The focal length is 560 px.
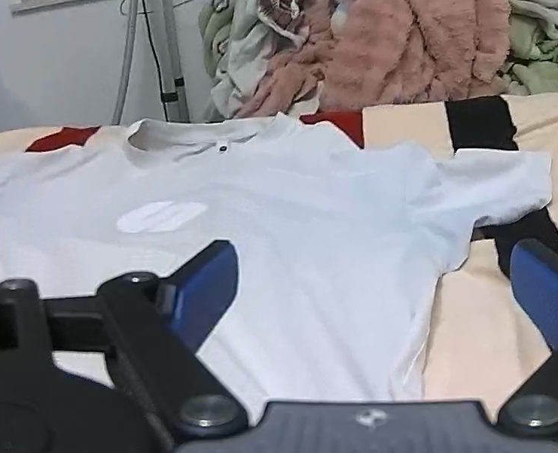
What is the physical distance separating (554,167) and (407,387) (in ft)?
1.204

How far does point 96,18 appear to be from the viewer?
186.3 centimetres

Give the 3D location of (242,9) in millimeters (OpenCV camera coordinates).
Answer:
(-110, -569, 1404)

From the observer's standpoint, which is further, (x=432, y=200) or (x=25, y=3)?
(x=25, y=3)

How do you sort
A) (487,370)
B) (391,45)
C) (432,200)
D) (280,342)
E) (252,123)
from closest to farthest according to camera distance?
(487,370) → (280,342) → (432,200) → (252,123) → (391,45)

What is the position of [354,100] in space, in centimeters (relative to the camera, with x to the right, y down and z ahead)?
(16.3, -27.5, 118.8)

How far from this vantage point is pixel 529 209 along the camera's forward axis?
510 millimetres

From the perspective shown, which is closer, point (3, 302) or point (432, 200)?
point (3, 302)

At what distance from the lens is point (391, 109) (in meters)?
0.755

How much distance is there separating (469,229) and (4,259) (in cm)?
46.0

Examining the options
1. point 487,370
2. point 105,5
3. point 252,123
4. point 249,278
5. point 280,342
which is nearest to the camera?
point 487,370

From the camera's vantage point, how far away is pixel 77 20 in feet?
6.154

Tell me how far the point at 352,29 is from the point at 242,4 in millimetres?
377

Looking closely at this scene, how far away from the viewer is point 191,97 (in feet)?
5.928

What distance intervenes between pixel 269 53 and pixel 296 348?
1.114 meters

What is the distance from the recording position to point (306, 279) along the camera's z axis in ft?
1.478

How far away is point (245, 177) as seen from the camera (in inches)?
24.83

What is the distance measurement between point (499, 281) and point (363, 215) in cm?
15.7

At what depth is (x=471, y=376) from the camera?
1.126 ft

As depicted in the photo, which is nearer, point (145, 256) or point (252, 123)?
point (145, 256)

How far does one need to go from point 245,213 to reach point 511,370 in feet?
0.993

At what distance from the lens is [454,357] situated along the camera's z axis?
1.198 feet

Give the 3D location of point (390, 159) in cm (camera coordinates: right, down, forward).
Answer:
(12.7, -7.6, 62.4)
